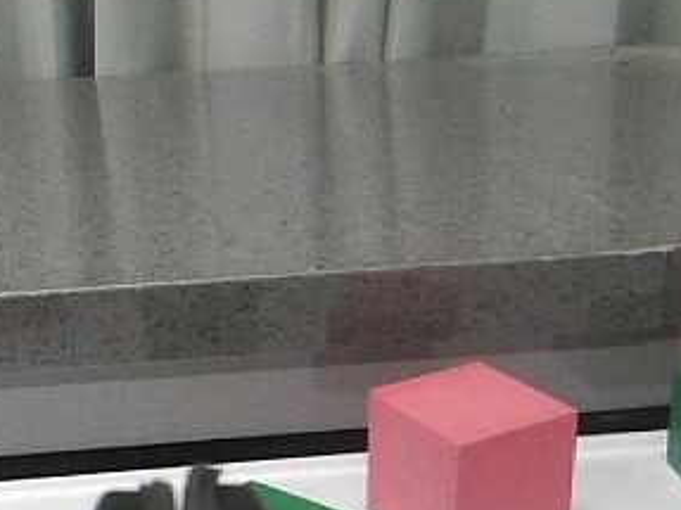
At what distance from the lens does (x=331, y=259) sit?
557mm

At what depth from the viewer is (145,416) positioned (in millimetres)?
551

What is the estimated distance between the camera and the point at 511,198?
0.66 m

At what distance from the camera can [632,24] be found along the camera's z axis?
1.23m

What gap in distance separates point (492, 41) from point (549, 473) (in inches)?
31.10

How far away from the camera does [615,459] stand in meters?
0.57

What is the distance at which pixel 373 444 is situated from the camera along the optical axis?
0.51 m

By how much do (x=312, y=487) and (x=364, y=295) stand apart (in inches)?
3.64

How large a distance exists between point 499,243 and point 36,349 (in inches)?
8.94

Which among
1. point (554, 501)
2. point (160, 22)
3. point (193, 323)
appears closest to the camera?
point (554, 501)

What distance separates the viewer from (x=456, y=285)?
55.2 centimetres

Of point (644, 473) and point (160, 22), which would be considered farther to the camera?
point (160, 22)

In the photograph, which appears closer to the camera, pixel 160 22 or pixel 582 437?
pixel 582 437

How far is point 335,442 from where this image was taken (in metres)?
0.57

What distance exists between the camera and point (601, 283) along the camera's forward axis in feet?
1.85

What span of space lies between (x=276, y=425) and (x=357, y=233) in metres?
0.11

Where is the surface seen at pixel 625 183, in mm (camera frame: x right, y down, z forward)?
(156, -39, 680)

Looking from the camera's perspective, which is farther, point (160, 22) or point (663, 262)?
point (160, 22)

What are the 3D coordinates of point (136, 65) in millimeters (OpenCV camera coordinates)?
(-196, -183, 1112)

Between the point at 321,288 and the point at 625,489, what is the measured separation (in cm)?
16.3

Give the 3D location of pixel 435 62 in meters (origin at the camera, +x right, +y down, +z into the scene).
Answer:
(0.087, -0.180, 1.127)

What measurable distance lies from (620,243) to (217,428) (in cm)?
21.0

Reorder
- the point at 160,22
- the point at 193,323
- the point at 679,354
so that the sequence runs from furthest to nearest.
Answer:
the point at 160,22, the point at 679,354, the point at 193,323
